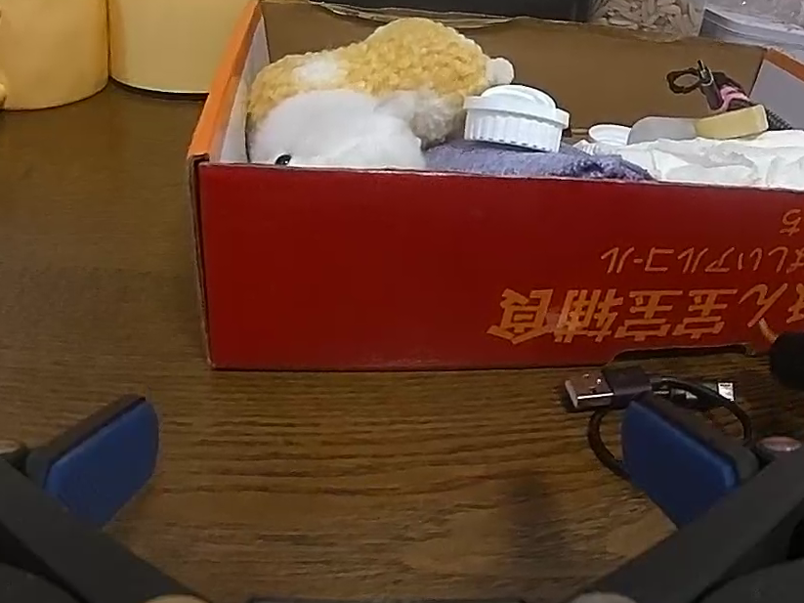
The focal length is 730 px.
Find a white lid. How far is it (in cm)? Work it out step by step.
Pixel: (506, 113)
Opposite edges: (465, 107), (567, 124)
Apparent size = √((567 - 465)² + (124 - 107)²) = 103 px
Real size ≈ 3.9 cm
Depth = focal length · real size / apparent size = 730 · 3.9 / 103 = 27.6 cm
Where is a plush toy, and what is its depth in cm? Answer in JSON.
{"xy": [365, 105], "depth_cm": 24.0}
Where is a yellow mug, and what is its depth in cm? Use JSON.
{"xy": [29, 38], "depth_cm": 39.3}
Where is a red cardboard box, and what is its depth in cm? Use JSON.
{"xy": [322, 268], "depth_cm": 20.4}
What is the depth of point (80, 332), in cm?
23.2
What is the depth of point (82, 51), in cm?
42.1
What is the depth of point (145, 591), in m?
0.063
